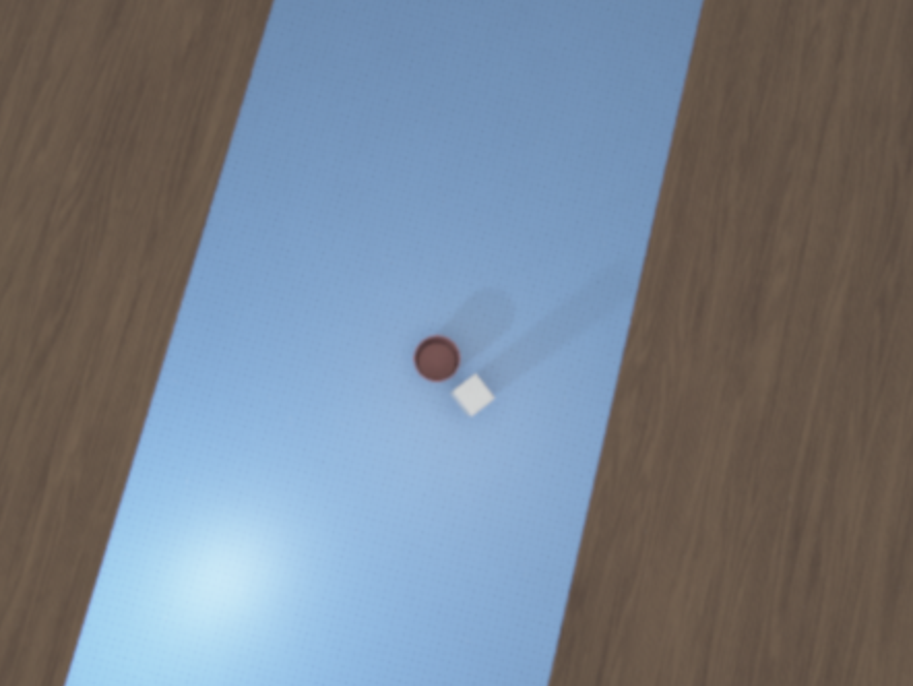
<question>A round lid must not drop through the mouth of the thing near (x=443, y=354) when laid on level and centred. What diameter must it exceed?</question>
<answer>~6 cm</answer>
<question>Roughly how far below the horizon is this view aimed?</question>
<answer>~83°</answer>
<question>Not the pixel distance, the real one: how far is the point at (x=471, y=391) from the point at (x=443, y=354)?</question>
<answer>~14 cm</answer>
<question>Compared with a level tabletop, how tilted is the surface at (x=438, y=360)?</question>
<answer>~1°</answer>
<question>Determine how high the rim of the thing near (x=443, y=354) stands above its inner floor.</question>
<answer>~5 cm</answer>
